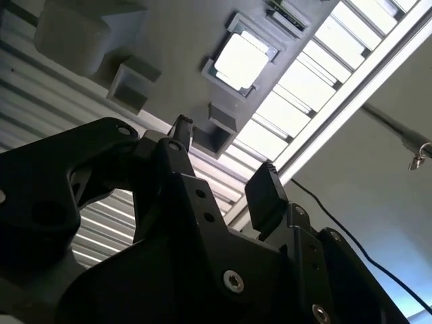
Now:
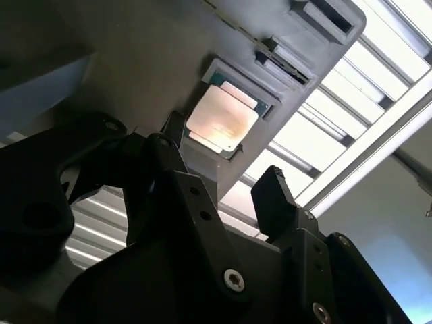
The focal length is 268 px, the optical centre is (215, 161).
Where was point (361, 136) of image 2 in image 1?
[347, 80]
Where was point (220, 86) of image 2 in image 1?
[240, 34]
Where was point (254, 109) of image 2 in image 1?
[265, 53]
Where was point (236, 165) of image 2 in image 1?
[250, 103]
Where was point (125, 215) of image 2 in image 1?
hidden
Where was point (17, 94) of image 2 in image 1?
[120, 19]
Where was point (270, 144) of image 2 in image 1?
[276, 87]
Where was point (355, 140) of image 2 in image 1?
[342, 84]
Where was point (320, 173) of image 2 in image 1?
[316, 113]
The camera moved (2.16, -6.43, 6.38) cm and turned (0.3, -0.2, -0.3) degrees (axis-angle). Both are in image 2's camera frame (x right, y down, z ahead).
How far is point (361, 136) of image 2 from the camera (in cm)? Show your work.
In image 1: (347, 80)
Lens distortion: small
Without the rotation = (347, 80) rotated by (-0.3, 0.2, 0.3) degrees = (348, 82)
Parallax in y = 82 − 136 = -54 px
Pixels from centre = 82 − 161 = -79 px
Depth = (focal length × move down − pixels from centre × move ahead) ÷ parallax = (268 × (-6.43) − (-79) × 6.38) ÷ (-54) = (-1723.24 − (-504.02)) ÷ (-54) = -1219.22 ÷ (-54) = 22.6 cm
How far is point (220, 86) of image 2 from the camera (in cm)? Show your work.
In image 1: (240, 34)
Lens distortion: small
Without the rotation = (240, 34) rotated by (-0.3, 0.2, 0.3) degrees = (242, 36)
Parallax in y = 36 − 86 = -50 px
Pixels from centre = 36 − 161 = -125 px
Depth = (focal length × move down − pixels from centre × move ahead) ÷ parallax = (268 × (-6.43) − (-125) × 6.38) ÷ (-50) = (-1723.24 − (-797.5)) ÷ (-50) = -925.74 ÷ (-50) = 18.5 cm
